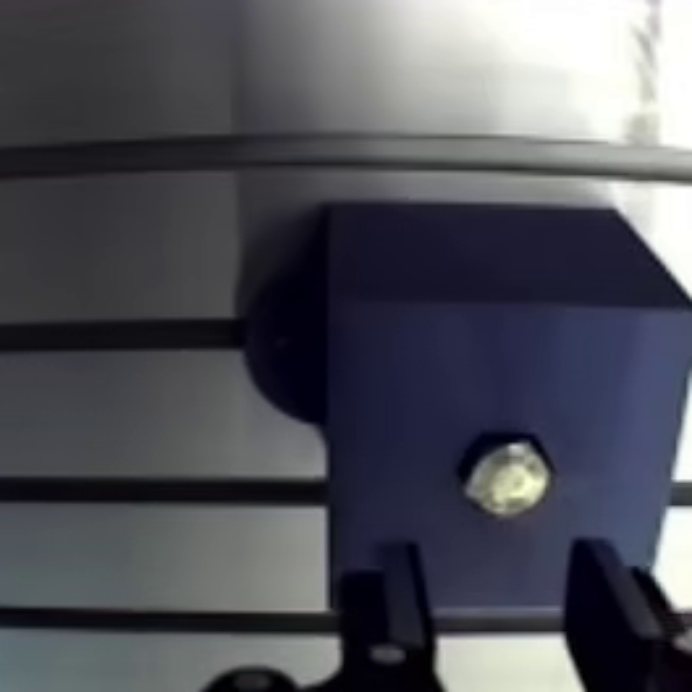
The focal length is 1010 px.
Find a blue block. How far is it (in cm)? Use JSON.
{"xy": [486, 307], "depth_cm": 18.9}
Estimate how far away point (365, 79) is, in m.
0.230
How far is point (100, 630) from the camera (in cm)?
32.5
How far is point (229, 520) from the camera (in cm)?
29.9
